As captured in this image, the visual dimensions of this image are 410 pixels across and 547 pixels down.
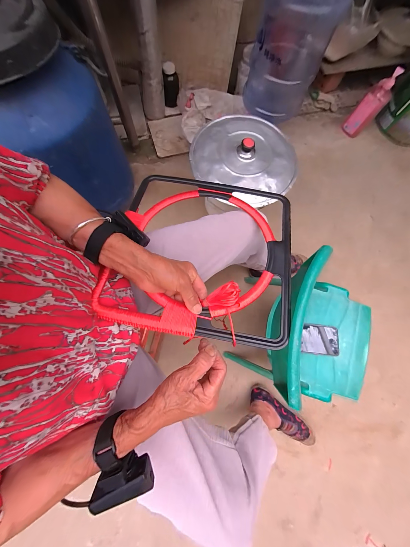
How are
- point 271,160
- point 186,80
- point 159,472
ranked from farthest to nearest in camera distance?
1. point 186,80
2. point 271,160
3. point 159,472

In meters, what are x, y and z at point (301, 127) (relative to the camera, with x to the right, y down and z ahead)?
(0.490, -0.750, 1.049)

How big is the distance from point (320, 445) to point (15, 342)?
40.03 inches

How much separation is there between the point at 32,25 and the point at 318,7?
698 millimetres

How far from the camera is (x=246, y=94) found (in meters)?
0.895

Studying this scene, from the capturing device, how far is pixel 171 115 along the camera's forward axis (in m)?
1.034

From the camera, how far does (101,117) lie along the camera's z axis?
1.688 ft

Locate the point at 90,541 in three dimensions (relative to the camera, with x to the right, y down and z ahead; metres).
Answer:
(-0.349, 0.816, 0.633)

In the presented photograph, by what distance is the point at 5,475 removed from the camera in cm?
24.8

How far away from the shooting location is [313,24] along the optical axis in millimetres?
594

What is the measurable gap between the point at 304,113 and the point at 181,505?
1.531 metres

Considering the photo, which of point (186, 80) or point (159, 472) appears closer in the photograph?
point (159, 472)

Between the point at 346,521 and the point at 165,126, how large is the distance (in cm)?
172.5

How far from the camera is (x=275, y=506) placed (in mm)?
714

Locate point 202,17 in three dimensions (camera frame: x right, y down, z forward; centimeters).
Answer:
(-0.9, -103.3, 81.8)

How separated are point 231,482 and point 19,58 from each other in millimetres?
848

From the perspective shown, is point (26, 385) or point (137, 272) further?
point (137, 272)

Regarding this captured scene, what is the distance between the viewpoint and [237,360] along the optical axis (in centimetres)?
74.4

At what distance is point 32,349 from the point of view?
0.204 m

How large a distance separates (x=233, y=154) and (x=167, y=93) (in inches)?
27.34

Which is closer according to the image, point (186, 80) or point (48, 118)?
point (48, 118)

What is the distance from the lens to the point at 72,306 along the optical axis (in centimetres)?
26.1

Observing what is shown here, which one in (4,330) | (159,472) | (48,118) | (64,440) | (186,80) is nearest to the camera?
(4,330)
